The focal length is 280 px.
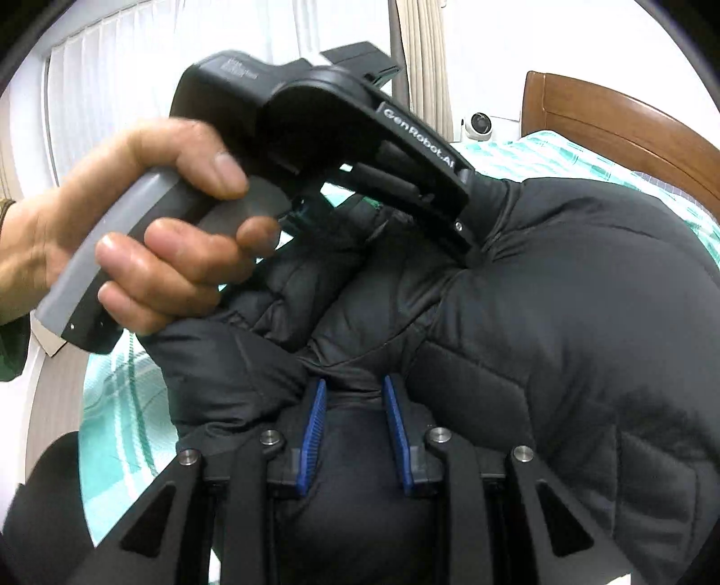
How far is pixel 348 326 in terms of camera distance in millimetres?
130

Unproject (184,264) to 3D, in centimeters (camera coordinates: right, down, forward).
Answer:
(-6.1, -1.7, 8.5)

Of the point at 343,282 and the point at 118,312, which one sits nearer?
the point at 118,312

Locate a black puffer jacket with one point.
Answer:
[563,316]

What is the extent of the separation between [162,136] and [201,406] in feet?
0.334

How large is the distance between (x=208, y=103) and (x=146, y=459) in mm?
188

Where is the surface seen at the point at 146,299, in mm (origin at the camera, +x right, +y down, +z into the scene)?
(-75, -5, 80)

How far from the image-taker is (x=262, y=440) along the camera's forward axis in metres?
0.077

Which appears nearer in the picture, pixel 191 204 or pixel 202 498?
pixel 202 498

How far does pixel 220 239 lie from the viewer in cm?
9.3

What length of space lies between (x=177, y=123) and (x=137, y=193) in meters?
0.031

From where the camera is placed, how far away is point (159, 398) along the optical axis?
149mm

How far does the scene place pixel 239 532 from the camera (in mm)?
43

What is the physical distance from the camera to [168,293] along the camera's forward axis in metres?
0.084

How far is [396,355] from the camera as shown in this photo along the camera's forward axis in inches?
5.09

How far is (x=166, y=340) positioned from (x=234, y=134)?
0.085 metres

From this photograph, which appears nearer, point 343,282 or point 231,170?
point 231,170

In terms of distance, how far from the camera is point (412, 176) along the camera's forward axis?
0.096m
